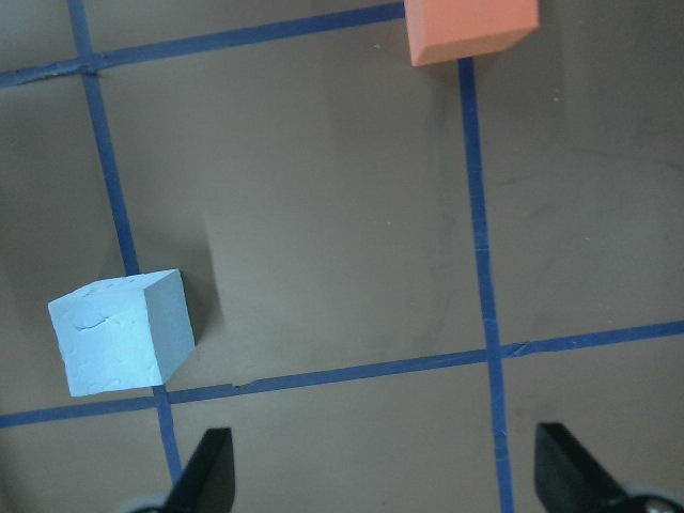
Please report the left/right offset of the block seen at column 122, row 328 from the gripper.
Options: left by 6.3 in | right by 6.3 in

left by 6.3 in

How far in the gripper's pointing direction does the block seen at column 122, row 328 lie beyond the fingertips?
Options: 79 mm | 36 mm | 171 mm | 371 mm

171 mm

